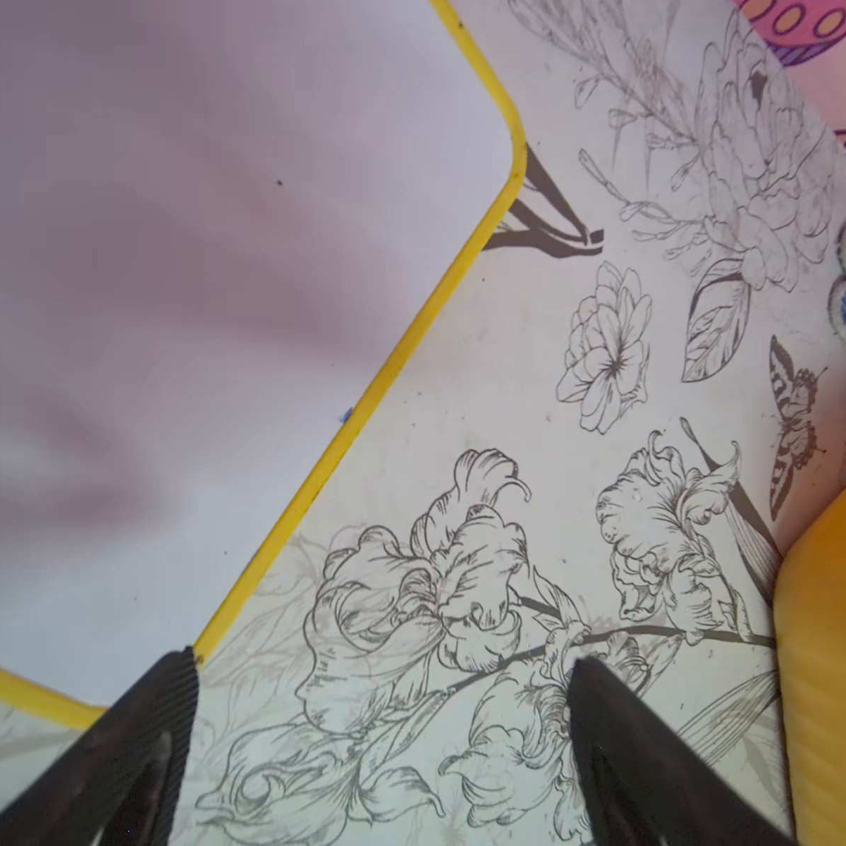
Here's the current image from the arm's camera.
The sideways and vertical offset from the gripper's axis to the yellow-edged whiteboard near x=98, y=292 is 0.07 m left and 0.06 m up.
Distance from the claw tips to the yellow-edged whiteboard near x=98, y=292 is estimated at 0.11 m.
